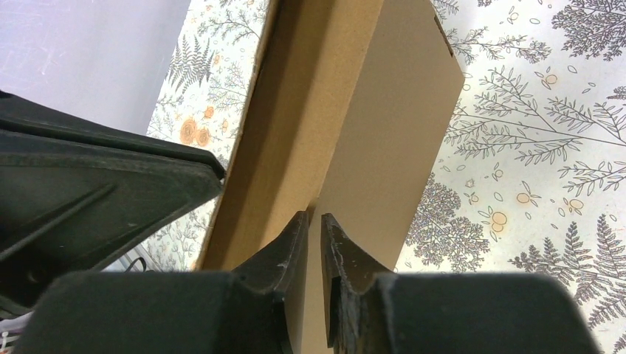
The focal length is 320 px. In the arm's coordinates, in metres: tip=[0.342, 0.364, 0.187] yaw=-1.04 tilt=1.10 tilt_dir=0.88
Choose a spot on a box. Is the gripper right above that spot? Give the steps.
Box: at (359, 82)
Spot straight below the gripper: (423, 218)
Gap right in the picture ≈ 0.021 m (as if seen from straight overhead; perspective puts the point's pixel left of the landing spot)
Gap up in the picture ≈ 0.064 m
Picture right, in the arm's axes = (cos(yaw), sin(yaw)) = (cos(-1.04), sin(-1.04)) = (0.506, -0.862)
Picture up, in the arm's axes = (-sin(yaw), cos(yaw)) = (0.862, 0.506)
Move = gap right × picture right + gap up × picture up = 0.021 × (0.506, -0.862) + 0.064 × (0.862, 0.506) = (0.066, 0.014) m
New position = tip + move = (0.342, 0.364) + (0.066, 0.014) = (0.408, 0.378) m
Distance to move = √(0.066² + 0.014²) = 0.067 m
Lined up (within 0.02 m)? 0.067 ≥ 0.02, so no
